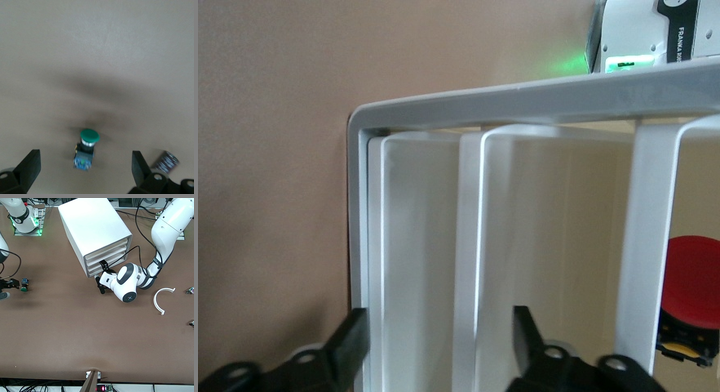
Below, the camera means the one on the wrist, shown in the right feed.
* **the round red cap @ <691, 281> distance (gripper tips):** 11.2 cm
